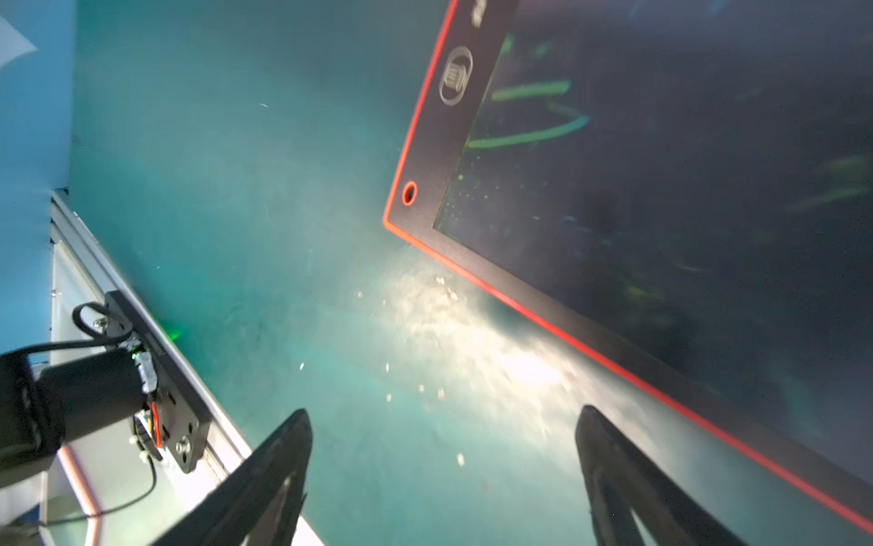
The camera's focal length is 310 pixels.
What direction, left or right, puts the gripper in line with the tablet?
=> right
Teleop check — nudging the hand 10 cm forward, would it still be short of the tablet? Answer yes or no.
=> no
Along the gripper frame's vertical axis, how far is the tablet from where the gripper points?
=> up 6.4 cm
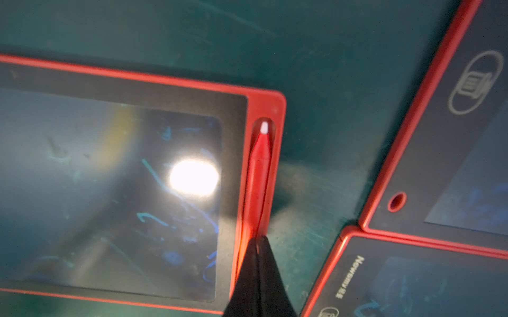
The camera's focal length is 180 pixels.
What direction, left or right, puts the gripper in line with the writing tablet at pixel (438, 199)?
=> right
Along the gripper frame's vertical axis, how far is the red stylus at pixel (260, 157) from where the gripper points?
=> up 5.1 cm
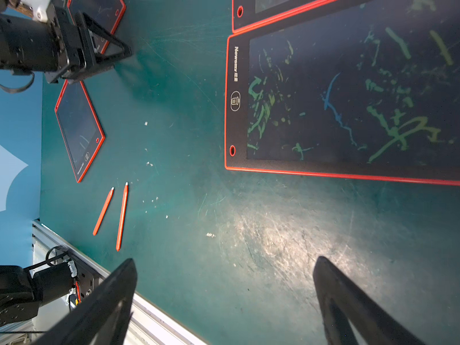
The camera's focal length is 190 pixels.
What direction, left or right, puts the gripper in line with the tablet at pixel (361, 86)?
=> right
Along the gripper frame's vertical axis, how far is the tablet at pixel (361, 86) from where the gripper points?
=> up 6.9 cm
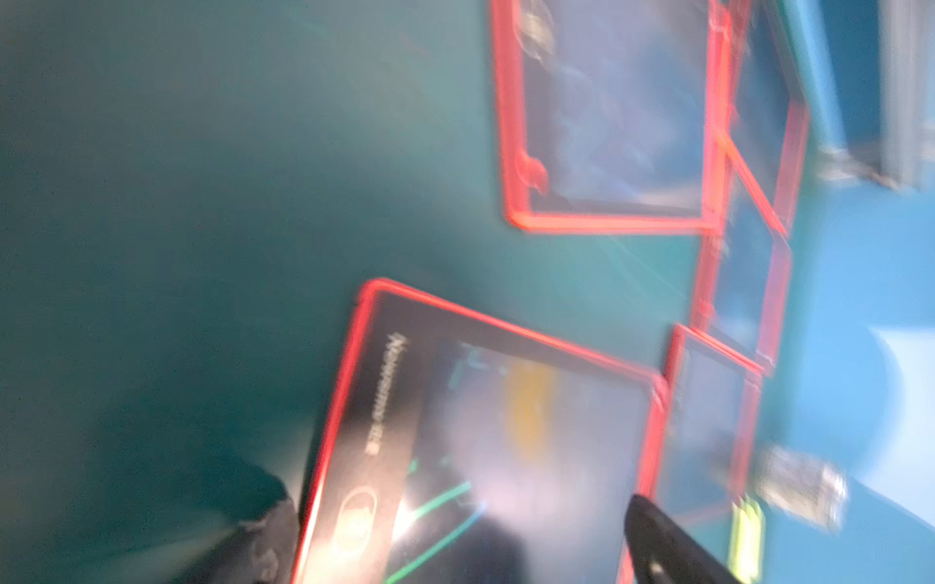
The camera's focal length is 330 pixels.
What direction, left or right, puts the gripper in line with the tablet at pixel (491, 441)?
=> right
